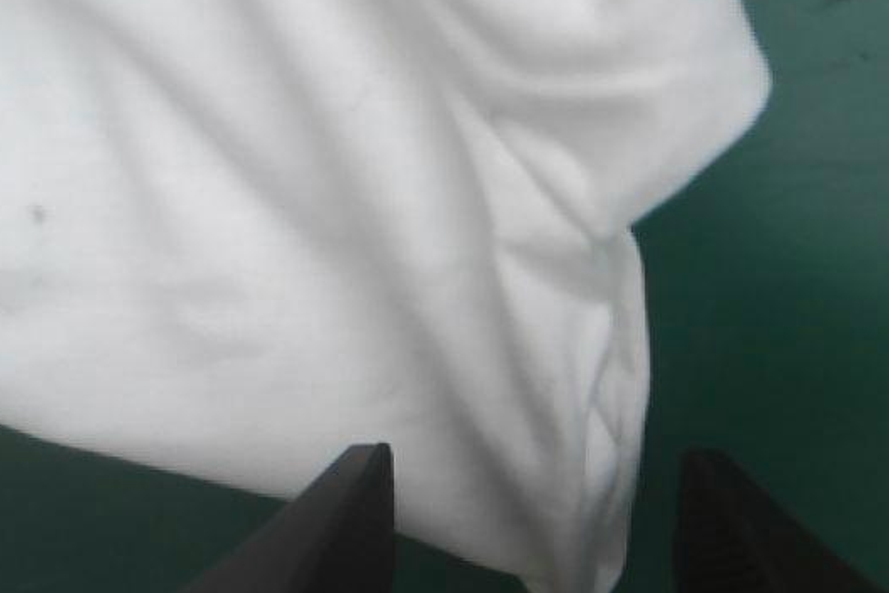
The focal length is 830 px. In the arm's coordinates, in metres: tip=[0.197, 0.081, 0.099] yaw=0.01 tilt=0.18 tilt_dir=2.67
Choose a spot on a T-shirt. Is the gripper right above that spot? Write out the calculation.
T-shirt: pixel (322, 174)
Where the gripper would land: (543, 475)
Gap right in the image: about -0.036 m
Gap up in the image: about 0.045 m
Image right, in the arm's axes = (cos(yaw), sin(yaw)) = (cos(0.01), sin(0.01)) = (1.000, 0.010)
Image up, in the arm's axes = (-sin(yaw), cos(yaw)) = (-0.010, 1.000)
Move = gap right * image right + gap up * image up = -0.036 * (1.000, 0.010) + 0.045 * (-0.010, 1.000) = (-0.036, 0.045) m
Goal = tip + move = (0.197, 0.081) + (-0.036, 0.045) = (0.161, 0.126) m
Distance to move = sqrt((-0.036)^2 + 0.045^2) = 0.058 m
Lined up (within 0.02 m)? 0.058 >= 0.02, so no
